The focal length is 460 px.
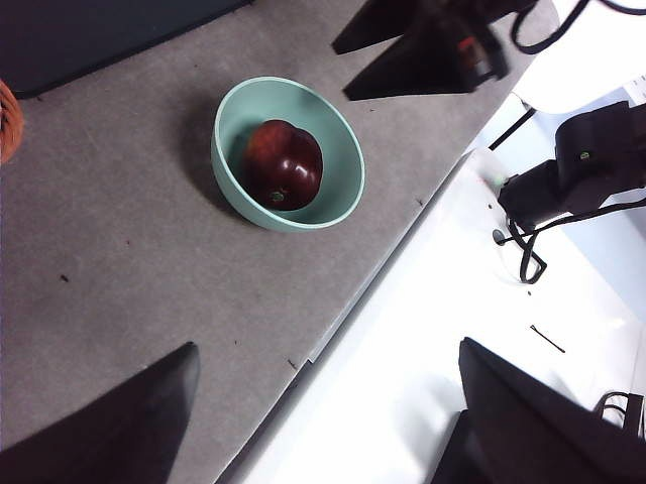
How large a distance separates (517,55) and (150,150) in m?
0.583

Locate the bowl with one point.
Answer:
[220, 151]

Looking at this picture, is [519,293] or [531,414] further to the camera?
[519,293]

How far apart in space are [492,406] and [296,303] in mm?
262

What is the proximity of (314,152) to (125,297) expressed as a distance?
0.162m

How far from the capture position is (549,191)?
0.474 metres

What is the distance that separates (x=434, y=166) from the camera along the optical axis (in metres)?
0.498

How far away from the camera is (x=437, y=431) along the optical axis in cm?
38.6

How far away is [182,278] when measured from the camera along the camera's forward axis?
314 mm

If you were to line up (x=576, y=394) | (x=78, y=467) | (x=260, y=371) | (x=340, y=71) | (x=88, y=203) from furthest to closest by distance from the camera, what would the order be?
(x=576, y=394) > (x=340, y=71) > (x=260, y=371) > (x=88, y=203) > (x=78, y=467)

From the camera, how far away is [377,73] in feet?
1.024

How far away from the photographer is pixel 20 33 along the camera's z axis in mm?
304

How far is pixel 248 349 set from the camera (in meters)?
0.323

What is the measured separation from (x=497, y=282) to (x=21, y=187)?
16.87 inches

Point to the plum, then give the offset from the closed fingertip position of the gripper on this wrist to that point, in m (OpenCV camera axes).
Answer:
[285,164], offset (-0.033, -0.084, 0.198)

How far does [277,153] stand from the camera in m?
0.320

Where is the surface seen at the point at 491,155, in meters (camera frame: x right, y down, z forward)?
(0.197, -0.107, 0.563)

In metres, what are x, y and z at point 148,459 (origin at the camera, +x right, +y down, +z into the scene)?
(-0.038, 0.045, 0.095)

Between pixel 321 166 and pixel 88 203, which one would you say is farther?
pixel 321 166
